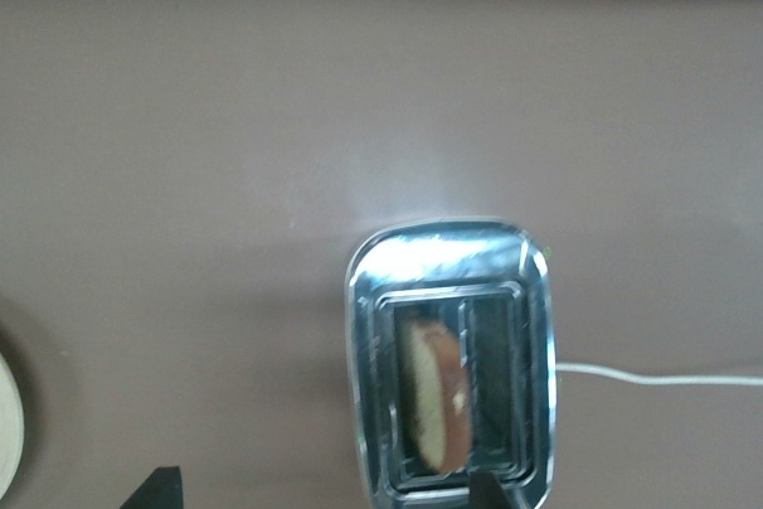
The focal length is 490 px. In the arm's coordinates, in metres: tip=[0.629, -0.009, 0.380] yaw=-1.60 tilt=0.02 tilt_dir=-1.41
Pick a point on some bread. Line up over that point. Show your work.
Bread: pixel (440, 422)
Going straight down, the gripper lands at: (344, 319)
Gap right in the picture ≈ 0.067 m
Gap up in the picture ≈ -0.039 m
Picture right, in the arm's axes = (cos(yaw), sin(yaw)) = (cos(-1.60), sin(-1.60)) = (-0.029, -1.000)
Picture up, in the arm's axes = (-sin(yaw), cos(yaw)) = (1.000, -0.029)
Move = gap right * picture right + gap up * picture up = 0.067 * (-0.029, -1.000) + (-0.039) * (1.000, -0.029) = (-0.041, -0.066) m
Goal = tip + move = (0.629, -0.009) + (-0.041, -0.066) = (0.588, -0.075) m
Length of the move = sqrt((-0.041)^2 + (-0.066)^2) = 0.078 m
Lined up before moving (within 0.02 m)? 0.078 >= 0.02, so no
